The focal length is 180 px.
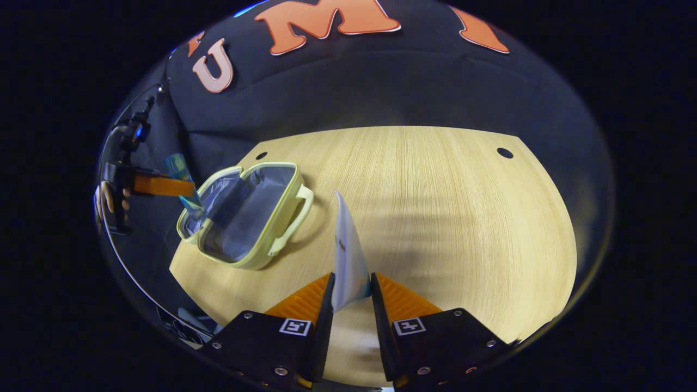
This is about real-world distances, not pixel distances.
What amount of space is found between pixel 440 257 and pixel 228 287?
45.3 centimetres

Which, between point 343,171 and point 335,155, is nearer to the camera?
point 343,171

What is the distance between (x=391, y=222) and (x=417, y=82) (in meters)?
0.424

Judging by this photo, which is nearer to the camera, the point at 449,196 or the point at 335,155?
the point at 449,196

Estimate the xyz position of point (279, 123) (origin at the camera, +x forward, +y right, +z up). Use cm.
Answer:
(59.1, -27.6, 34.8)

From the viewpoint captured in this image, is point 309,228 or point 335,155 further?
point 335,155

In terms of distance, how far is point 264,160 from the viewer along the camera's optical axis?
0.614 metres

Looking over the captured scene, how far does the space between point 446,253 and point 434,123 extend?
1.477 feet

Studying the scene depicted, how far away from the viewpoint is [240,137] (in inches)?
26.92

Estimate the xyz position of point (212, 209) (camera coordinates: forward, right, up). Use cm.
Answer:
(34.5, -34.7, -2.6)

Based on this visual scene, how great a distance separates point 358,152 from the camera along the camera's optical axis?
0.485 metres

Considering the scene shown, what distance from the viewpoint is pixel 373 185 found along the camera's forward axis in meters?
0.389

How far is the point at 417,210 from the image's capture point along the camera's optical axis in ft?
1.047

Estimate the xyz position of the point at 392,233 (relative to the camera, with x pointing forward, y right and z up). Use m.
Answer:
(0.302, 0.078, -0.066)

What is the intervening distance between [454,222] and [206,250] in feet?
1.743

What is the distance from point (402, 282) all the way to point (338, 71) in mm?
575

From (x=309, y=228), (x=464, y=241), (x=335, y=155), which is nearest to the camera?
(x=464, y=241)

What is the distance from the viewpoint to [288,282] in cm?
28.2

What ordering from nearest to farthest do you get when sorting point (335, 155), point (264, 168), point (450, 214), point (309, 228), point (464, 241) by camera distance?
1. point (464, 241)
2. point (450, 214)
3. point (309, 228)
4. point (264, 168)
5. point (335, 155)

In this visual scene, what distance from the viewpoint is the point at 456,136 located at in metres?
0.433

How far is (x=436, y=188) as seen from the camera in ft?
1.113

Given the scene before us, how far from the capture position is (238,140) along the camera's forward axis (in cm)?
70.2

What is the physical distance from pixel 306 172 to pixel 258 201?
0.166 meters
